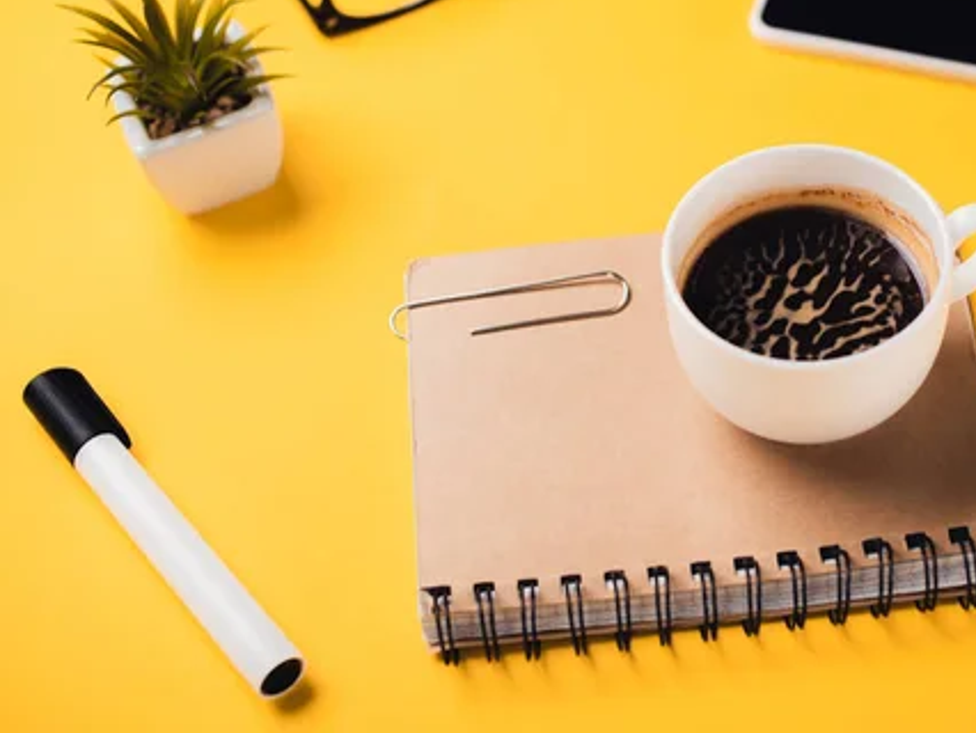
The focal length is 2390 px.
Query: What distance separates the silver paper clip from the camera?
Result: 800 mm
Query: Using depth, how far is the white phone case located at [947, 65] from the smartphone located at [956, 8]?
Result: 27 mm
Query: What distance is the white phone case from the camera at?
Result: 853 mm
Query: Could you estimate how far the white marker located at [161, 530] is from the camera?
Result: 759 mm
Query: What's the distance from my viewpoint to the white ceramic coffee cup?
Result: 712 mm
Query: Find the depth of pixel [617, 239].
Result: 809 mm
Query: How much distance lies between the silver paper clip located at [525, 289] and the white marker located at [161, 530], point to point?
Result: 142 mm
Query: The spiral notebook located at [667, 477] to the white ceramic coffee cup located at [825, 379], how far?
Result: 72 mm
